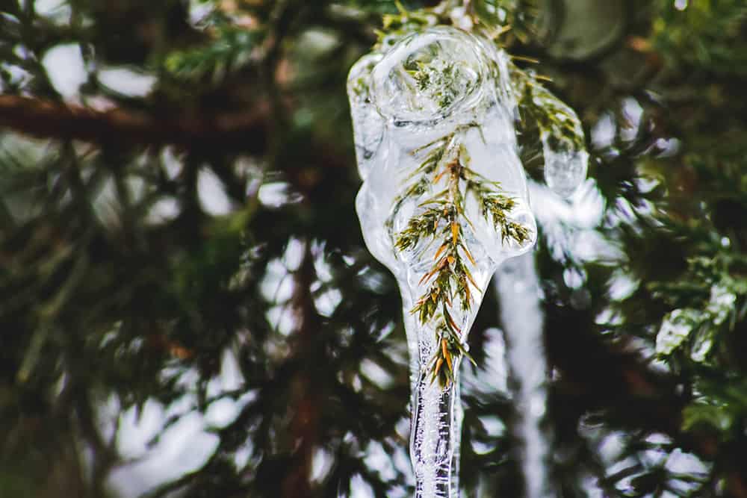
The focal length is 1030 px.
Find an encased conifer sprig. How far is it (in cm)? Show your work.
Position in the image: (450, 238)
Endpoints: (443, 384), (461, 126)
Size in the image = sqrt((461 - 443)^2 + (384 - 126)^2) = 259 px
Physical size ≈ 6.2 cm
Depth = focal length * physical size / size in the image = 1030 * 6.2 / 259 = 24.7 cm
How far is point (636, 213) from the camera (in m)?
0.31
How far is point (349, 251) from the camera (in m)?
0.35
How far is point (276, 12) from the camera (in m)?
0.34
